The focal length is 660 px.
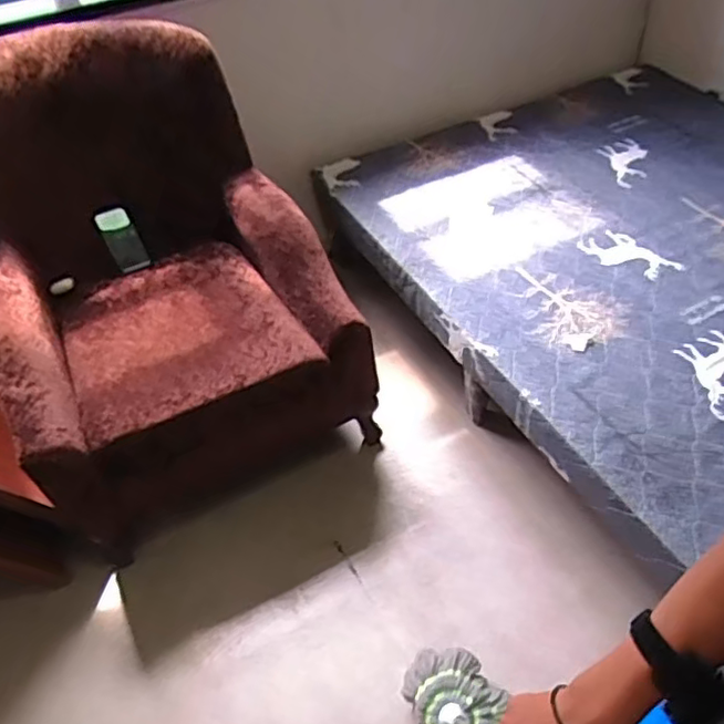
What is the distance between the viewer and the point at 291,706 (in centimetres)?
140.8

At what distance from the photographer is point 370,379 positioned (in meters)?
1.790

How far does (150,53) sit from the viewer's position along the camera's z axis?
1792 millimetres

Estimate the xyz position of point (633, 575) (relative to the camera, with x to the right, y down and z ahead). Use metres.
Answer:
(0.680, 0.533, 1.535)

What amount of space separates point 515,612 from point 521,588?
0.067 meters

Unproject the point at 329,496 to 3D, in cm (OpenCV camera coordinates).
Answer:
(-8.6, 37.7, 182.3)

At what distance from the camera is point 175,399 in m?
1.552

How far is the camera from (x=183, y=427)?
1.683 m

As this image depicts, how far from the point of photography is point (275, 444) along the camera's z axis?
1.808 m

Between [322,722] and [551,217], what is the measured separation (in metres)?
1.584

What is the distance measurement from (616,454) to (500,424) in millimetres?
523

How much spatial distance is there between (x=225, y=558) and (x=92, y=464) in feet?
1.348

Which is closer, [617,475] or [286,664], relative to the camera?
[617,475]

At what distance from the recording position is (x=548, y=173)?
229.6 centimetres

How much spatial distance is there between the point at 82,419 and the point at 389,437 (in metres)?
0.820

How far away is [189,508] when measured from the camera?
1.811m

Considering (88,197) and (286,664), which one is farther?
(88,197)

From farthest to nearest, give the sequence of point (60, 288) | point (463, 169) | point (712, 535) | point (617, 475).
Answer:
1. point (463, 169)
2. point (60, 288)
3. point (617, 475)
4. point (712, 535)

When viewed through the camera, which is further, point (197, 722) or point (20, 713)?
point (20, 713)

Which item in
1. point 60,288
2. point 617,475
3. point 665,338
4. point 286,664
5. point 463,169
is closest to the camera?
point 617,475

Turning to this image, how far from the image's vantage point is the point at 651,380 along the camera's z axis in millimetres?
1540

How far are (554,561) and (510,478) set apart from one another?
28.1 cm

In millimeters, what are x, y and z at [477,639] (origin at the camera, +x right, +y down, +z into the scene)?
(275, 663, 1489)
